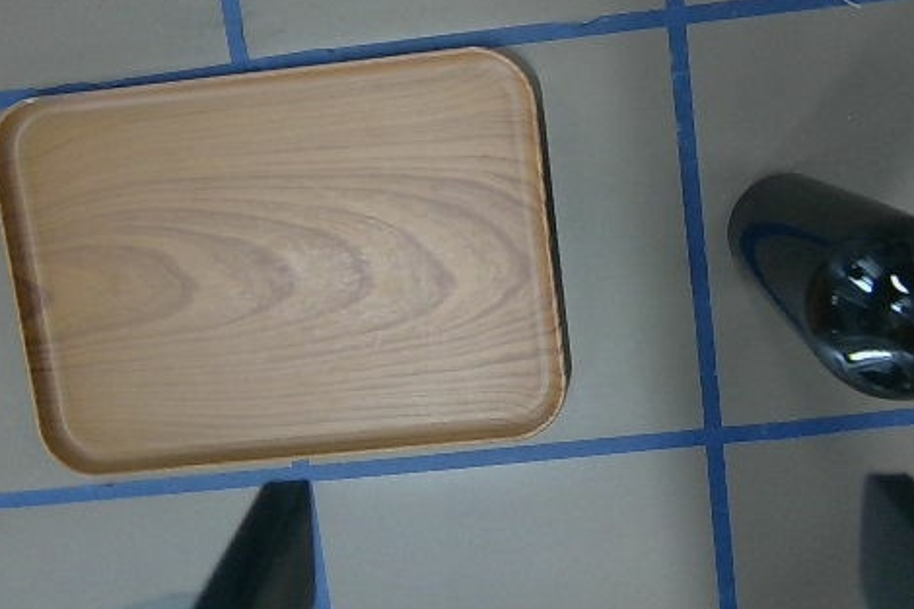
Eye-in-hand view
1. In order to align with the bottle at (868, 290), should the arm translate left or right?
Right.
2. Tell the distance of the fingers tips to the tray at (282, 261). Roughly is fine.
386 mm.
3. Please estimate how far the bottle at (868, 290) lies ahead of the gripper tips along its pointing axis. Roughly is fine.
174 mm.
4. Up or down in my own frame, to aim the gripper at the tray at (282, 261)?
Down.
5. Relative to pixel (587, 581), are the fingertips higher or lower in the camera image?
Higher.
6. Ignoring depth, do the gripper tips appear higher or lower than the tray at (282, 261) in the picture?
Lower.
